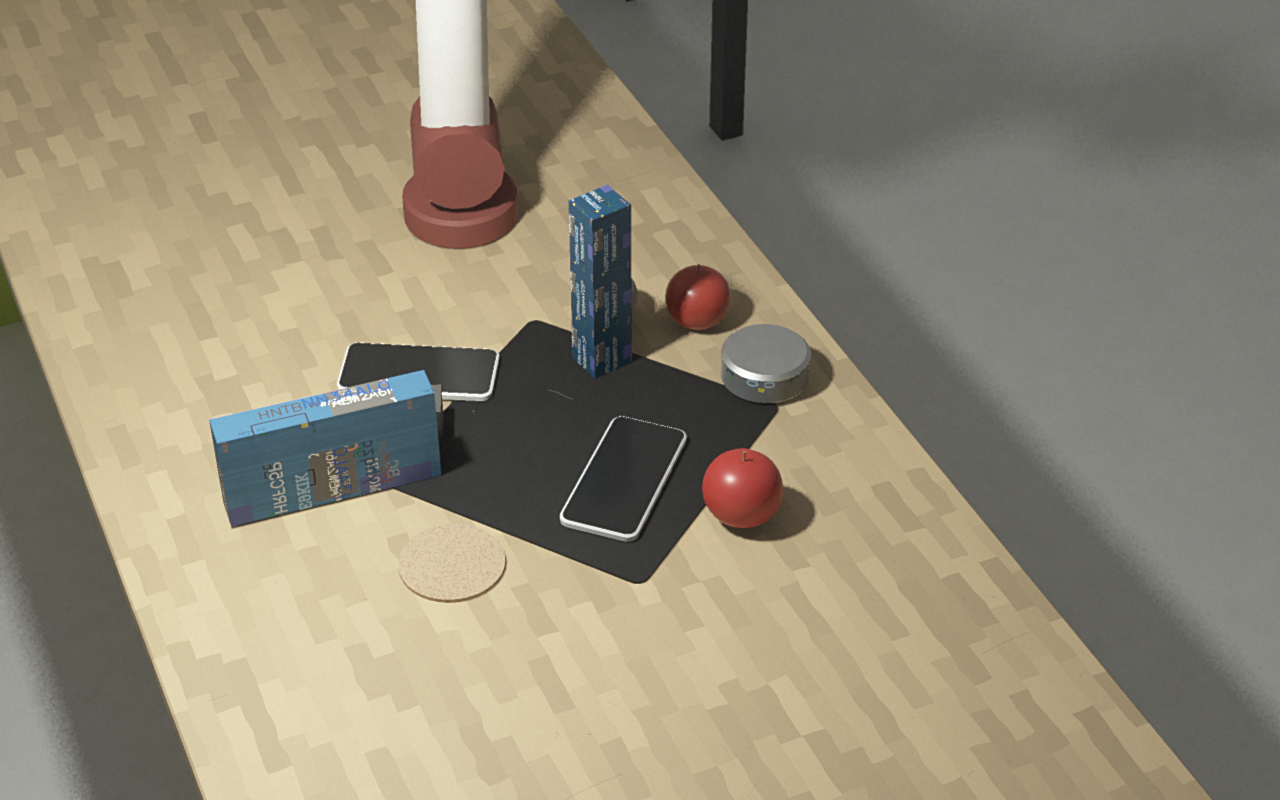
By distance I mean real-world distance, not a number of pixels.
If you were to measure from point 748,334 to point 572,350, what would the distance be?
171 mm

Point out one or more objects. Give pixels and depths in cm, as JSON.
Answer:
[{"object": "can", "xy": [765, 363], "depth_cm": 202.6}, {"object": "box", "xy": [326, 447], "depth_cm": 189.0}]

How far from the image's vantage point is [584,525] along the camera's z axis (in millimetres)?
1899

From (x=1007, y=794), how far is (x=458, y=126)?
2.893 feet

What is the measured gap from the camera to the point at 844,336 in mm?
3135

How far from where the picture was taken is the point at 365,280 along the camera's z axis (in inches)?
86.03

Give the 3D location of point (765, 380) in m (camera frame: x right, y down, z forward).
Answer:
(0.117, -0.018, 2.013)

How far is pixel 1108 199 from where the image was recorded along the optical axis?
3397 millimetres

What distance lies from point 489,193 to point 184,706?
67.3 cm

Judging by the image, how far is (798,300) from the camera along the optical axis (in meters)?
2.16

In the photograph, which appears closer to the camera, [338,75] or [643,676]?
[643,676]

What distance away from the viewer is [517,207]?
2.26 m

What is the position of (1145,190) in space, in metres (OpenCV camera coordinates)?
(0.800, -0.332, 3.415)

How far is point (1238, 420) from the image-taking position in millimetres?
2994

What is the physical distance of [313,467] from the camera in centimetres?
189.9

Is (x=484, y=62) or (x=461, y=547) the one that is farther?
(x=484, y=62)

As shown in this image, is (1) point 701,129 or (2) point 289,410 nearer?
(2) point 289,410

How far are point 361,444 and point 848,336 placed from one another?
1356 millimetres
